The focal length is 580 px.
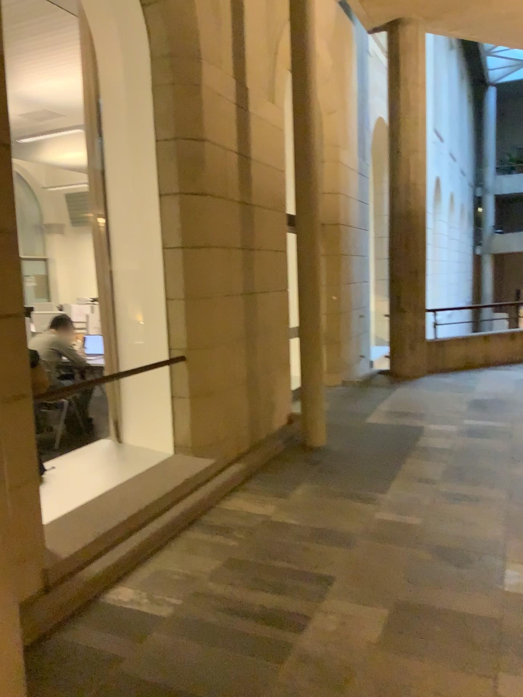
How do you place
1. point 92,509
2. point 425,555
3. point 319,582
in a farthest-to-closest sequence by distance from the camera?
point 92,509
point 425,555
point 319,582

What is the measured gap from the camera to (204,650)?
2.32 metres

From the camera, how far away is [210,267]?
176 inches

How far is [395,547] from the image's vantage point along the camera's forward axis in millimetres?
3129

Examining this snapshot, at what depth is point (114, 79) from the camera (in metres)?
4.53

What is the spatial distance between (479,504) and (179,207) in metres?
2.91

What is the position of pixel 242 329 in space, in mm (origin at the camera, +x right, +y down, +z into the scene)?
(-154, -98, 4949)

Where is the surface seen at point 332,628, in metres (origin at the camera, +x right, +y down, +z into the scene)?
(0.30, 1.21, 2.44)

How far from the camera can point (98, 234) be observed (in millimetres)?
4844

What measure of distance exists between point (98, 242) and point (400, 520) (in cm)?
323

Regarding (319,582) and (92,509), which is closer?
(319,582)

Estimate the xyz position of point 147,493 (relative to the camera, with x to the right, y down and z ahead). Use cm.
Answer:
(-74, 99, 376)

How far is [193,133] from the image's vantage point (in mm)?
4297

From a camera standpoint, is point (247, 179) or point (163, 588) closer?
point (163, 588)

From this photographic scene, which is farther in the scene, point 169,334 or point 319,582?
point 169,334

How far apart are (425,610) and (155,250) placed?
305 centimetres

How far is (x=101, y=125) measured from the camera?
470cm

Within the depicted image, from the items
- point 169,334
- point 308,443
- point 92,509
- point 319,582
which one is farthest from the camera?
point 308,443

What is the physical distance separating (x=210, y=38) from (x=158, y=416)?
2.94 metres

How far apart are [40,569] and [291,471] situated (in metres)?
2.04

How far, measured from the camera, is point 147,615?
258cm

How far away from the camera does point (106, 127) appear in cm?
466

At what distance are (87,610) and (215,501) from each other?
1.29m
